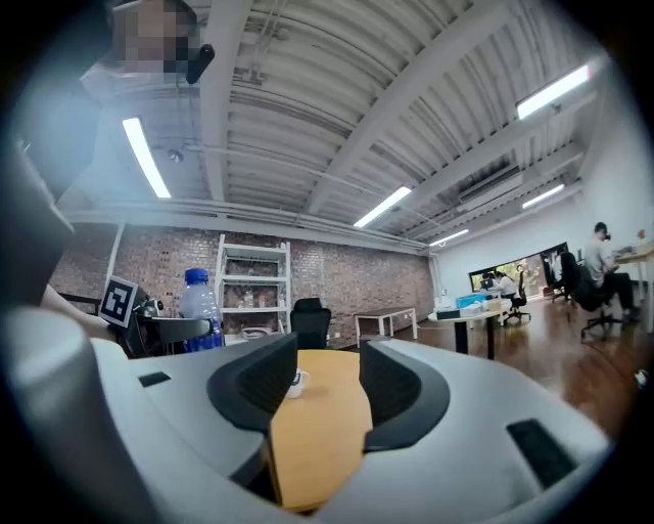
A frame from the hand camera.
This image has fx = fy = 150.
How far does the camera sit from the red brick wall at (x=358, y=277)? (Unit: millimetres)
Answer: It's about 3527 millimetres away.
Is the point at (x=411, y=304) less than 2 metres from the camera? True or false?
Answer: False
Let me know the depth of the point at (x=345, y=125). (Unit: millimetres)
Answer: The point at (x=345, y=125) sits about 1471 millimetres away.
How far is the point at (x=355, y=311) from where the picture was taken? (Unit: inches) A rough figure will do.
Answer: The point at (x=355, y=311) sits about 127 inches away.
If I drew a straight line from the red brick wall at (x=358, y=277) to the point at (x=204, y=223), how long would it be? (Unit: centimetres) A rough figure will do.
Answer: approx 330 centimetres
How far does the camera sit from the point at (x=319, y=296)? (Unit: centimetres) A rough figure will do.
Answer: I'd say 294 centimetres.
